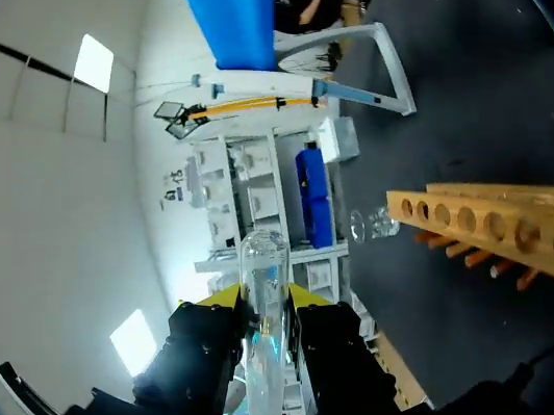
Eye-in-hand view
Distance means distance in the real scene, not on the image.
measured distance the spot at (174, 169) to the spot at (300, 177): 1429 millimeters
sensor-to-spot at (358, 271) distance: 632 millimeters
the spot at (174, 169) camera range: 2318 millimeters
nearest pick (the spot at (139, 95), the spot at (433, 254)): the spot at (433, 254)
nearer to lens (the spot at (424, 175) / the spot at (300, 177)): the spot at (424, 175)
